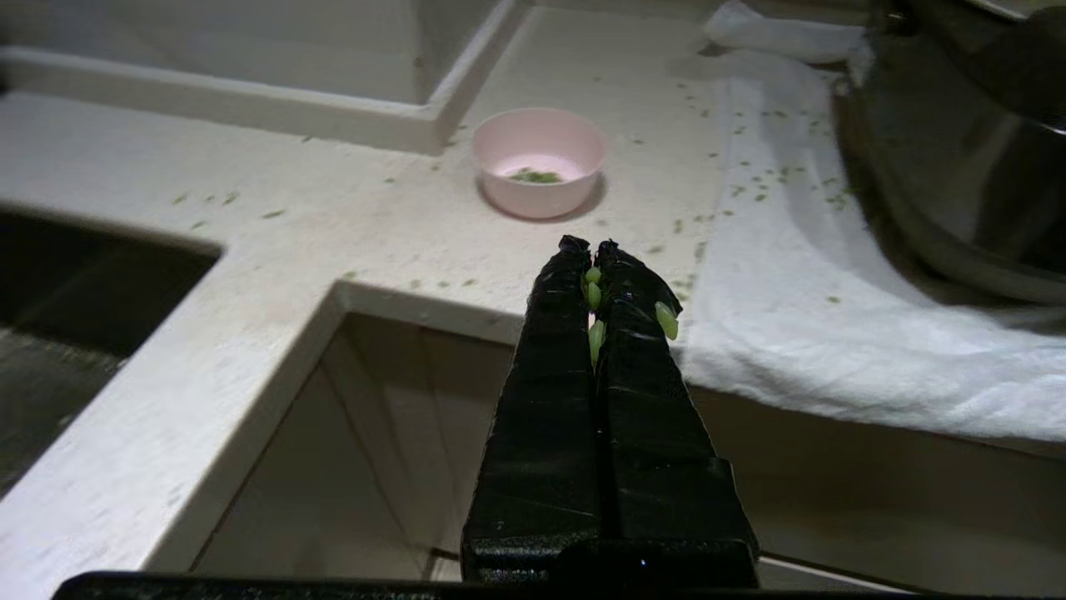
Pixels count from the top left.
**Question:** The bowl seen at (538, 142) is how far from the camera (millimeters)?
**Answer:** about 512 mm

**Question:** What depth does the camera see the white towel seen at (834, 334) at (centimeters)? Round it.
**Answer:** about 39 cm

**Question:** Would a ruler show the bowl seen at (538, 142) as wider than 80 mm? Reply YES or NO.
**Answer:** YES

